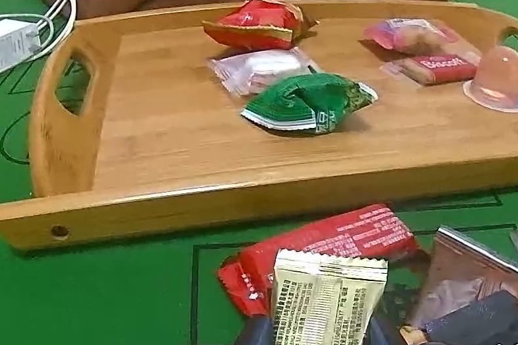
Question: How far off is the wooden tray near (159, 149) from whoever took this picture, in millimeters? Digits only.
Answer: 251

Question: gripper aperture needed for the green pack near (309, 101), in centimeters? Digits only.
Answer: 3.1

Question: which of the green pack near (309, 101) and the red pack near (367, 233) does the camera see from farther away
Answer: green pack

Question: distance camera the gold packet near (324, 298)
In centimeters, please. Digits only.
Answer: 14.8

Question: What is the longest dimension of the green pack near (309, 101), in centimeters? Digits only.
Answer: 6.7

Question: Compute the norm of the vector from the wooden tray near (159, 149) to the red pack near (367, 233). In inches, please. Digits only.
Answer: 4.9

